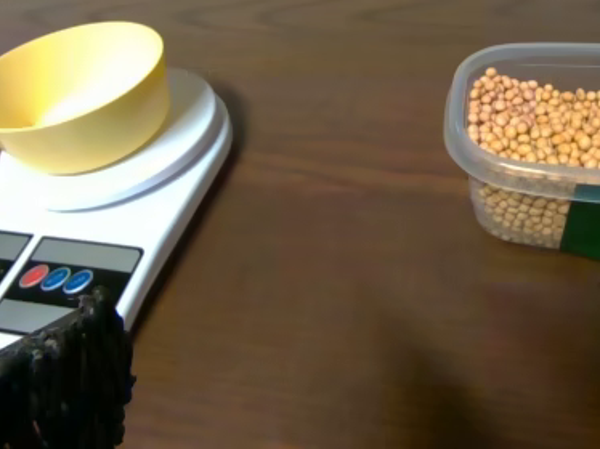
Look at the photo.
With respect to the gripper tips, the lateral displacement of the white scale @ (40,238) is 19.4 cm to the left.
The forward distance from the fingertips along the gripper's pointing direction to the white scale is 17.7 cm.
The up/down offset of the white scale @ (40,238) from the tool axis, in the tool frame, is 9.4 cm down.
